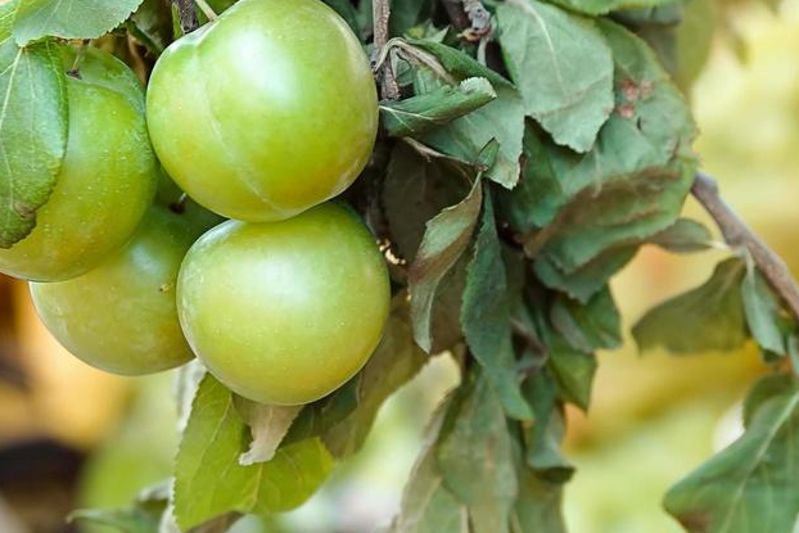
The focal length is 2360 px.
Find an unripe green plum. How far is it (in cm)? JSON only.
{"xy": [265, 108], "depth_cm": 37.0}
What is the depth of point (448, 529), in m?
0.445
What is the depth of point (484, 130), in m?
0.407
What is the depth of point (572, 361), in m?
0.452
